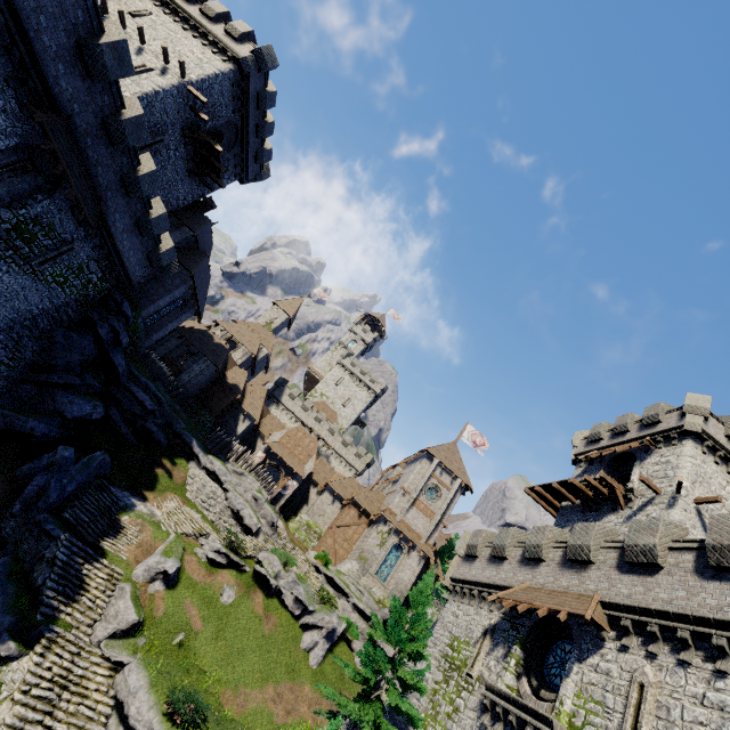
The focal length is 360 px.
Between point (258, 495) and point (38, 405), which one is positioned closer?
point (38, 405)

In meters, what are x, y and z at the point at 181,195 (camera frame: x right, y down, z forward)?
(-15.74, -14.57, 31.39)

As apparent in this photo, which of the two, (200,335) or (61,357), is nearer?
(61,357)

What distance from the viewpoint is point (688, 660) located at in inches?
429

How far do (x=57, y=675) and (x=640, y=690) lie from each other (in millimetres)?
21568

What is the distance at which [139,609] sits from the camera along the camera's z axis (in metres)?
18.8

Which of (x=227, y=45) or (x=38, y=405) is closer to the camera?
(x=38, y=405)

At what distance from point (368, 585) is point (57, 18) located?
1630 inches

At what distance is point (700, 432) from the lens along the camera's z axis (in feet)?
79.2

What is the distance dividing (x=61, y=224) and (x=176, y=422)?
18.3 m

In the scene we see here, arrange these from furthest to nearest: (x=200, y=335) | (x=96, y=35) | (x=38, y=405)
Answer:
1. (x=200, y=335)
2. (x=38, y=405)
3. (x=96, y=35)

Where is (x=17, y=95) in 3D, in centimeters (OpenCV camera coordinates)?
(-1347, -1046, 1416)

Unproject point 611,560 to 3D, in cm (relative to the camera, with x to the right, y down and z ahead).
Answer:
(1032, 818, 1526)

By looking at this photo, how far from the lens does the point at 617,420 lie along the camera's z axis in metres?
30.5

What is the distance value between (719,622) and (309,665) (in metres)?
22.9

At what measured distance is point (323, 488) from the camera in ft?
146

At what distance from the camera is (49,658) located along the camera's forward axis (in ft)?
49.0

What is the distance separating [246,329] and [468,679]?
44136 millimetres

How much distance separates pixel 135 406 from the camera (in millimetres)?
28391

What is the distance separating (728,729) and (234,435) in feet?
137

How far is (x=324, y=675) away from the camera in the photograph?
24.2 metres

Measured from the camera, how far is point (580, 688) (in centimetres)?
1309

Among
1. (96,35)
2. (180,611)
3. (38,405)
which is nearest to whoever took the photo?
(96,35)
